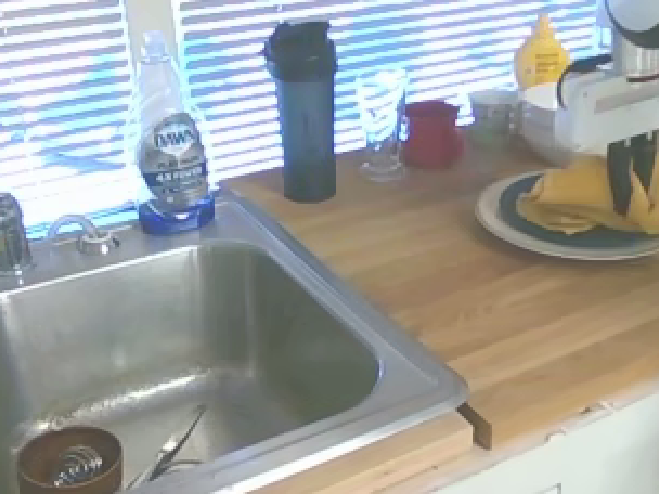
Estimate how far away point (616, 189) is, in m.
1.005
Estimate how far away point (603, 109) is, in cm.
92.6
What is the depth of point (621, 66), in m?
0.911
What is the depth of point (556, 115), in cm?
93.4
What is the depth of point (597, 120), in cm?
92.7
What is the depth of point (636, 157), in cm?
98.8
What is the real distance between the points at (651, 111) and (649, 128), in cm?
2.4
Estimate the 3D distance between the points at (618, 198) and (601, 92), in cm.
15.1
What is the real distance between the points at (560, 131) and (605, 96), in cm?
6.0
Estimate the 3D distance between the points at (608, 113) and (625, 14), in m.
0.168
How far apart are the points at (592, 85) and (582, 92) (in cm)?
1.5
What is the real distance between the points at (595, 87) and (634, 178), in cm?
13.8
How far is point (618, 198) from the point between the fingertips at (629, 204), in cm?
1.7
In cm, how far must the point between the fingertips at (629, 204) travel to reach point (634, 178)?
4.0
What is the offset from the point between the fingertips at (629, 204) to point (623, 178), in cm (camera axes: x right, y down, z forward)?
-1.7, -2.9, -3.0
